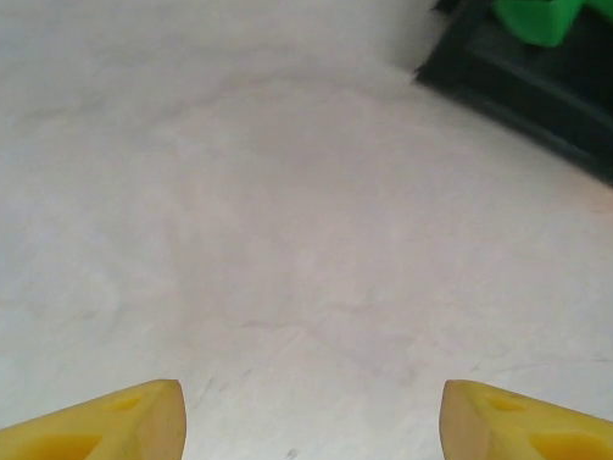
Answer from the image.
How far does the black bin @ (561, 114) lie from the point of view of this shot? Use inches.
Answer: 8.3 inches, roughly.
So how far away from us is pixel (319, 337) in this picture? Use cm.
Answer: 22.7 centimeters, roughly.
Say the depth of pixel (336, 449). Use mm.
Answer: Looks like 226 millimeters.
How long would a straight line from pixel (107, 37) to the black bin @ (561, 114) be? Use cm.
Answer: I get 20.7 centimeters.
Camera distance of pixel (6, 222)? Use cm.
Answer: It's about 20.4 centimeters away.
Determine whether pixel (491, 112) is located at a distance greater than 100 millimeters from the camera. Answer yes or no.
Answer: Yes.
